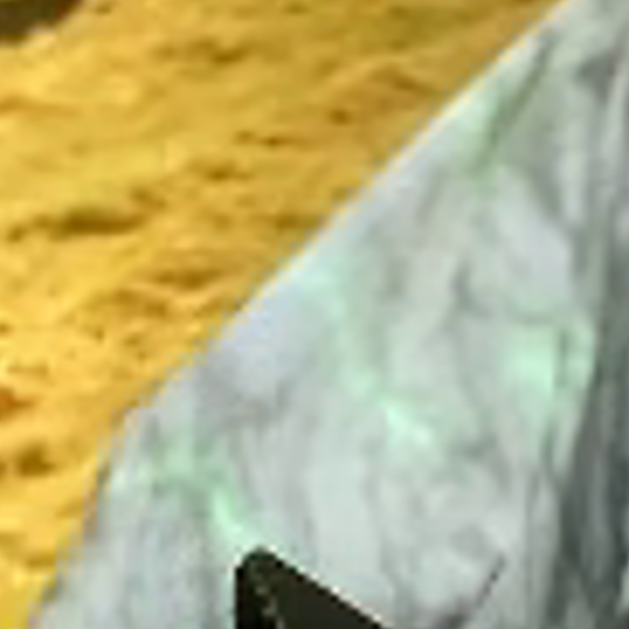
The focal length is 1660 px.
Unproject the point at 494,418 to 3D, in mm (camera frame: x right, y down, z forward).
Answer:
(37, 22, 344)

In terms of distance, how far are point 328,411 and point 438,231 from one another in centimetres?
5.3

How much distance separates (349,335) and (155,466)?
0.171 feet

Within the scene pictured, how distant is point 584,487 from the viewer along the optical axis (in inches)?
13.57

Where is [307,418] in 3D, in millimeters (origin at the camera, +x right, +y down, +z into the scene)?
(-1, 21, 340)

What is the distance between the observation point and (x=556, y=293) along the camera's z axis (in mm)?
353

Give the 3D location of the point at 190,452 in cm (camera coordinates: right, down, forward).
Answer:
(-2.5, 2.8, 33.0)

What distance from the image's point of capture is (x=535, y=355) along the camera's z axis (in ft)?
1.141

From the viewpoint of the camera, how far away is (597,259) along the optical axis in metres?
0.356

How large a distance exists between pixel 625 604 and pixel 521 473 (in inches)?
1.57

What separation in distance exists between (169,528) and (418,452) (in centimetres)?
5.5

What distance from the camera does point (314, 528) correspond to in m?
0.324

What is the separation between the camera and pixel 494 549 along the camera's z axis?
1.085 feet

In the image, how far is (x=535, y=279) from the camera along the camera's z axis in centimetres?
35.6

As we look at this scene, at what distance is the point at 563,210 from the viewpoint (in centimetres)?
36.1

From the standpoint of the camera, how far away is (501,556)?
0.330m

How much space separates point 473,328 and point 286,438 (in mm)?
49

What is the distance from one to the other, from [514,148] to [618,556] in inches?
3.69
